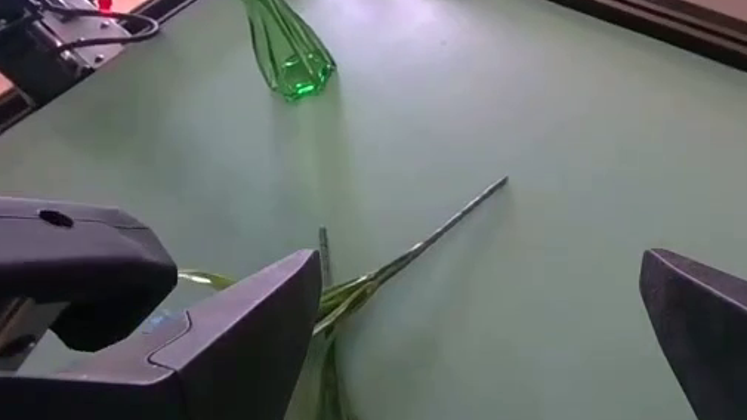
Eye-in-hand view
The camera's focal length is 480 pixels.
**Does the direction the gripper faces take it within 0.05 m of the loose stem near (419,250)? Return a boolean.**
false

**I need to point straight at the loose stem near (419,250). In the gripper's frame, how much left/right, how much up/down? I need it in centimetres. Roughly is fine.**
Shift 3 cm to the left and 10 cm down.

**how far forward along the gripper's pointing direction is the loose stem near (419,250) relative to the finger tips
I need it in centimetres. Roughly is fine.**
Estimated 20 cm.

